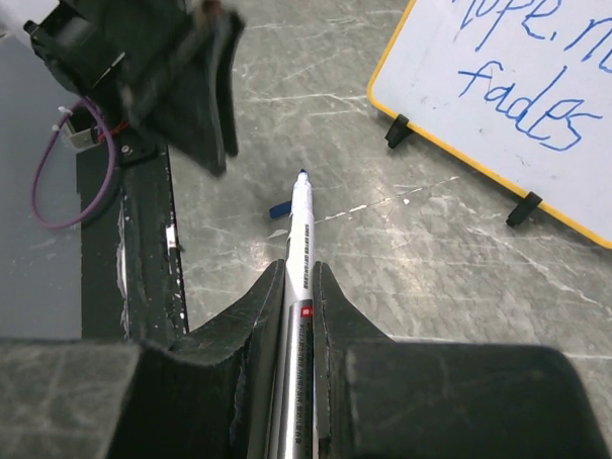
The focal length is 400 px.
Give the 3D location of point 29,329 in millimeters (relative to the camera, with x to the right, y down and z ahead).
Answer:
(-309, 111, 449)

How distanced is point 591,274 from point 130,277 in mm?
464

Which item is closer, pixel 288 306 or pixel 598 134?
pixel 288 306

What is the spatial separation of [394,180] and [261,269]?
0.562 feet

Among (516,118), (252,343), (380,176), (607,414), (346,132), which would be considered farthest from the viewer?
(346,132)

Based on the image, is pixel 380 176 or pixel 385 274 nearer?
pixel 385 274

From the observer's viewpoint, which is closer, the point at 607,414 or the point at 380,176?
the point at 607,414

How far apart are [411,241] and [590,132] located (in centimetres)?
18.0

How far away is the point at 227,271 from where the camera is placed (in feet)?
1.406

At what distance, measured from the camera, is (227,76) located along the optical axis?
34.1 cm

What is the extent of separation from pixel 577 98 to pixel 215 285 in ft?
1.257

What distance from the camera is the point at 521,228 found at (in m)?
0.381

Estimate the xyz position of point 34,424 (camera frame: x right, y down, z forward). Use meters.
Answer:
(-0.021, 0.015, 0.031)

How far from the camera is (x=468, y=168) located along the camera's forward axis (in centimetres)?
41.6

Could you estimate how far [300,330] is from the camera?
11.5 cm

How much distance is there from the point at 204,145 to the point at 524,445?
0.308 metres

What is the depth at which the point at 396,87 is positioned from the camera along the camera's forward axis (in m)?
0.428

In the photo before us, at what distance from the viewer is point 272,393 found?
10.8 centimetres

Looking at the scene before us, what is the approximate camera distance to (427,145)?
0.437m

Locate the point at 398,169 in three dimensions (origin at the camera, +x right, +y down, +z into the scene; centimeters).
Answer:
(10.1, -6.6, 43.3)

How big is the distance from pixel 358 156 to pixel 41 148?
1.452 ft

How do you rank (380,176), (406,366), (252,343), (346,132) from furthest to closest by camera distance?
1. (346,132)
2. (380,176)
3. (252,343)
4. (406,366)

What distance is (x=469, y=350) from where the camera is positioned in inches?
1.34
